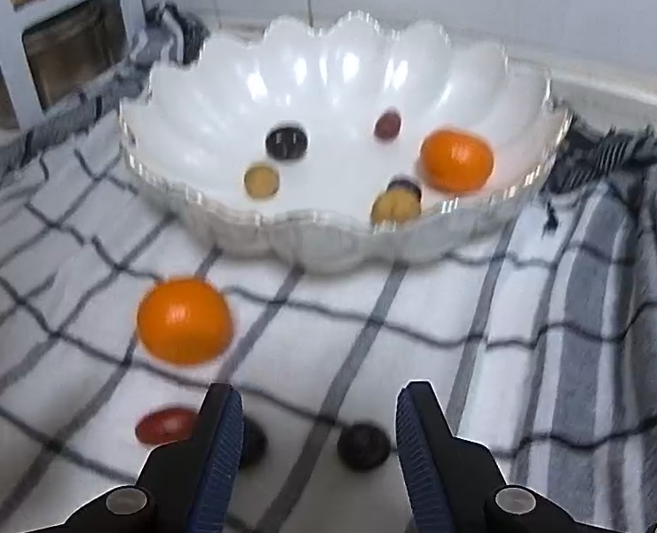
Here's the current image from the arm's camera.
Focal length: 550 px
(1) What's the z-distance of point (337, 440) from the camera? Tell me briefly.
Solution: About 220 mm.
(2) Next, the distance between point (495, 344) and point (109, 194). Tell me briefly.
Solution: About 282 mm, straight-line.
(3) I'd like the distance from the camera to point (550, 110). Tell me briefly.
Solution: Roughly 328 mm.
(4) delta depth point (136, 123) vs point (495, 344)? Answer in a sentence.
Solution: Point (136, 123) is farther by 67 mm.
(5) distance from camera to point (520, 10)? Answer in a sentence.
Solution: It's roughly 390 mm from the lens.
